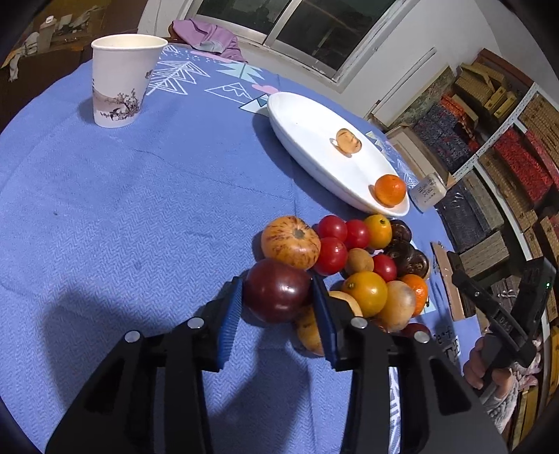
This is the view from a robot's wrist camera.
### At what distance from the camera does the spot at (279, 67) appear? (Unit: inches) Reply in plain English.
The spot at (279, 67) is at a depth of 40.5 inches.

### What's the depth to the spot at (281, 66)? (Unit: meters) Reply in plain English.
The spot at (281, 66) is at a depth of 1.025 meters.

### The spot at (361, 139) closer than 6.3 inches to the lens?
no

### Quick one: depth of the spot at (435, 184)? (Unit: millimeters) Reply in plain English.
The distance between the lens and the spot at (435, 184) is 367 millimeters.

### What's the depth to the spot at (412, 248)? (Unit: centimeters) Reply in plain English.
Relative to the camera, the spot at (412, 248) sits at a depth of 19.6 centimeters.

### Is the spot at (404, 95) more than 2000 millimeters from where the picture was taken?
no

